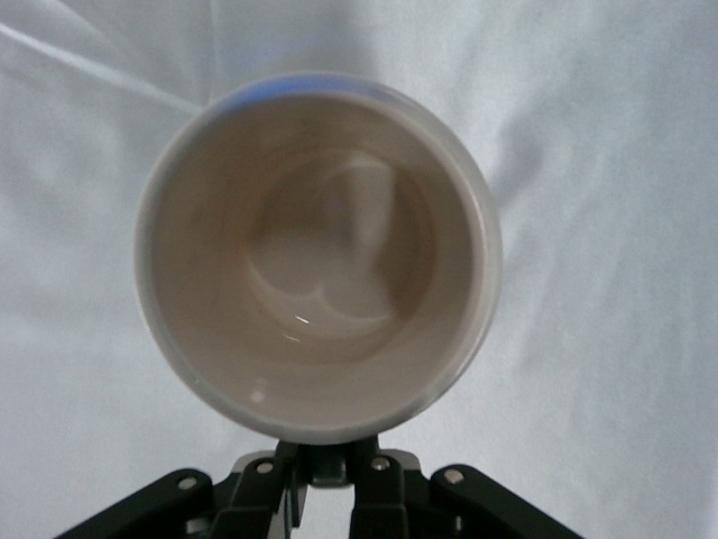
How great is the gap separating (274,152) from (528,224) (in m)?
0.15

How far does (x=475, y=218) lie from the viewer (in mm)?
139

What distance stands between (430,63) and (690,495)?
30.5cm

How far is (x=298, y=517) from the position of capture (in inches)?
5.13

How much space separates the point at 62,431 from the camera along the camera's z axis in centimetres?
23.9

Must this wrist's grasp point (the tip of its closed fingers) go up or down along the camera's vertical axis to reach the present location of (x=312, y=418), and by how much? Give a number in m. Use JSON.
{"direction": "up", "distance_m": 0.019}

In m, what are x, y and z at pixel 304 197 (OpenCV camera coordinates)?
(-0.025, -0.033, 0.191)

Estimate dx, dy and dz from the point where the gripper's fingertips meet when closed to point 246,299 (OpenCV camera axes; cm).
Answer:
(-3.6, -4.9, 1.1)

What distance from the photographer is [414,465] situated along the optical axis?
0.13 m

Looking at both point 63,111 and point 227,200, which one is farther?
point 63,111

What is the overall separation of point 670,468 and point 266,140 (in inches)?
11.93

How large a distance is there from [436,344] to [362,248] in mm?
69

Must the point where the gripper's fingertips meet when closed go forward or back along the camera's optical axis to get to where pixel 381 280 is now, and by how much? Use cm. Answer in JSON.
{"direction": "forward", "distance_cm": 3.3}

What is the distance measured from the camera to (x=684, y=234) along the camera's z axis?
25.0 centimetres

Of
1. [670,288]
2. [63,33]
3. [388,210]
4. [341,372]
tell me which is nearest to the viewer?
[341,372]

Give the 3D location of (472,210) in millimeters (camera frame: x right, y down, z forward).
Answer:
(36, -20, 140)

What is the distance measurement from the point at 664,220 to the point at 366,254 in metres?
0.18

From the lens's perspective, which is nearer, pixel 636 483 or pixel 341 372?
pixel 341 372

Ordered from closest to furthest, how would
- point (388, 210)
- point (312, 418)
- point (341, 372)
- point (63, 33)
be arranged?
1. point (312, 418)
2. point (341, 372)
3. point (388, 210)
4. point (63, 33)

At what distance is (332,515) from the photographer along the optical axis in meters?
0.26

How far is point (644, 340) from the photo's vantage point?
0.838 feet

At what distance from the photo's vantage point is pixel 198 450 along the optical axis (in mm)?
245

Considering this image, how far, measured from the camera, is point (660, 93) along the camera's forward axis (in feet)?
0.79

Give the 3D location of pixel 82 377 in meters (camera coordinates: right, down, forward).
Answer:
(-0.153, 0.058, 0.236)

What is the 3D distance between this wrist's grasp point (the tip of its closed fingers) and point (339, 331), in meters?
0.04

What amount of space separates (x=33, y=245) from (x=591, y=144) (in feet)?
1.01

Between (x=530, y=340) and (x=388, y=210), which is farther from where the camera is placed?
(x=530, y=340)
